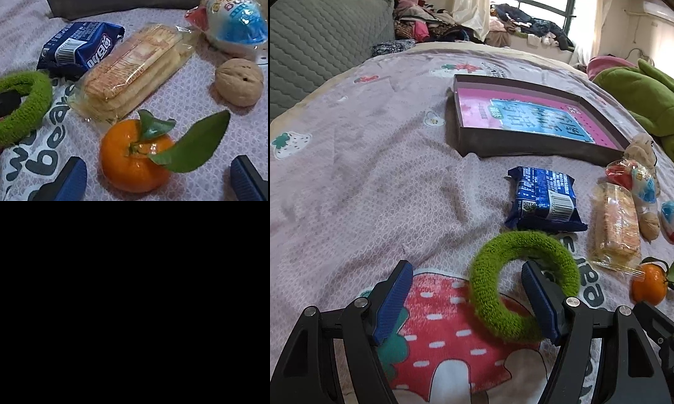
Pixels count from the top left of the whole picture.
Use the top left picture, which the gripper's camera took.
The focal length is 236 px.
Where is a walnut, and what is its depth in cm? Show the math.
Location: (239, 80)
Edges: (235, 106), (242, 58)
Size in the image = √((242 − 235)² + (106 − 58)²) = 49 px
Actual size ≈ 3.2 cm
Distance from the camera = focal length × actual size ÷ size in the image = 236 × 3.2 ÷ 49 = 15.4 cm
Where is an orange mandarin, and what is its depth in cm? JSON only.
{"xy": [135, 157], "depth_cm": 10.4}
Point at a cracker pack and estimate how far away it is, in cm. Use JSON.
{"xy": [137, 69], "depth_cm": 14.4}
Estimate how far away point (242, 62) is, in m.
0.148
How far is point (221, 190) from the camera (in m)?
0.115
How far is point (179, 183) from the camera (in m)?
0.119
